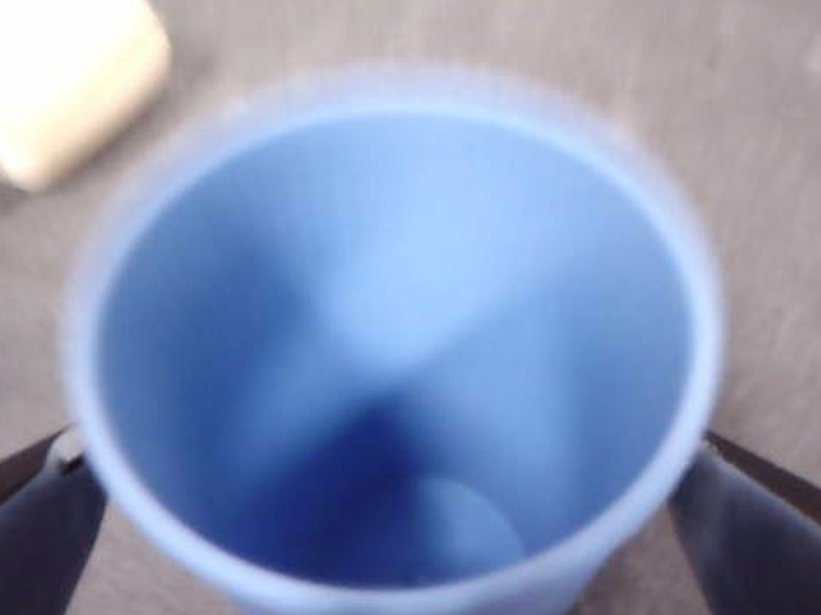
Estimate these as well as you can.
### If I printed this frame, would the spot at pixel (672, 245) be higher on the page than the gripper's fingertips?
yes

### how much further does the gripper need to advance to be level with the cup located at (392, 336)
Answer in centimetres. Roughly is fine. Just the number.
3

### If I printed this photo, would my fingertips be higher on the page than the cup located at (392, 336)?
no

